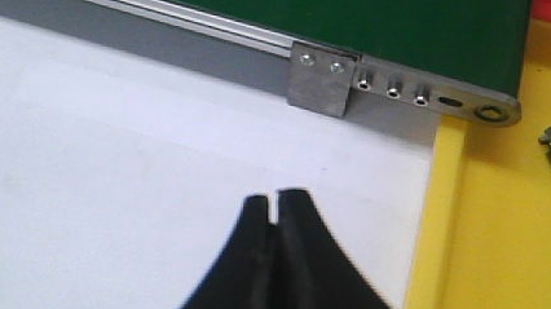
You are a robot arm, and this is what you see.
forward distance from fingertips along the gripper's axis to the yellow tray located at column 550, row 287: 17 centimeters.
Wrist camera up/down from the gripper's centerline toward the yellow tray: Down.
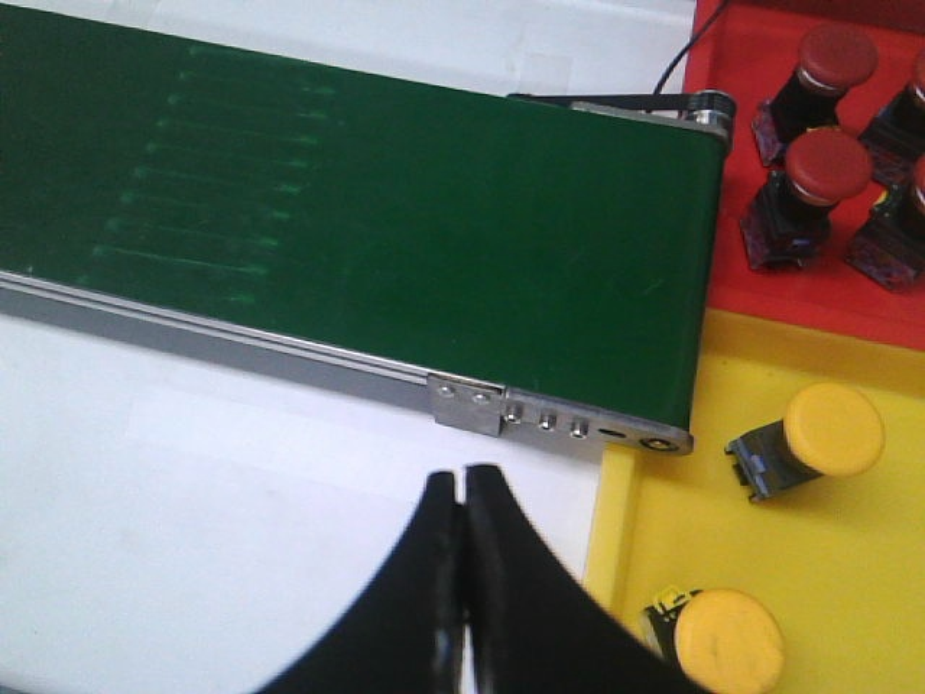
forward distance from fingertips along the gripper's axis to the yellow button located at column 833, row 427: 15 centimeters.
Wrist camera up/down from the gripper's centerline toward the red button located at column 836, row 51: Up.
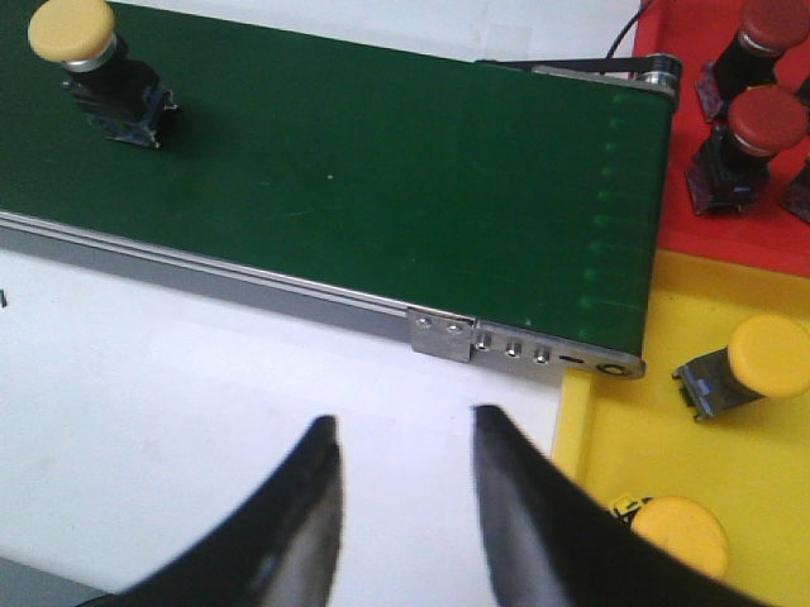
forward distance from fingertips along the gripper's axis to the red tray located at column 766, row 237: 27 centimeters.
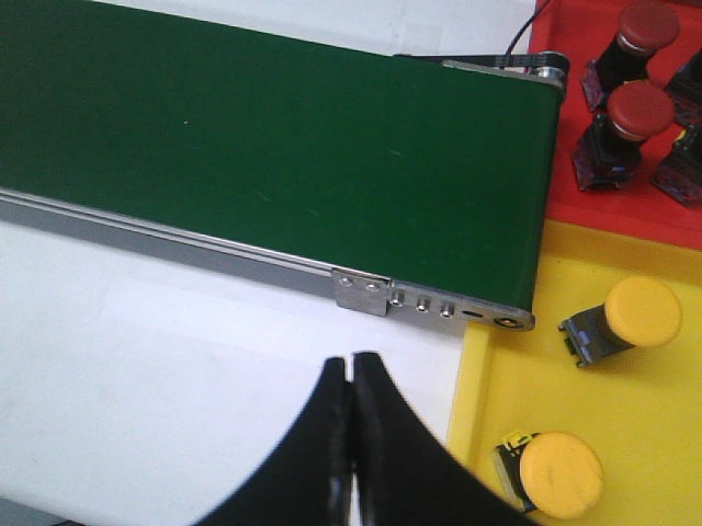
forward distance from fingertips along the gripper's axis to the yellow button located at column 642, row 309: 15 centimeters.
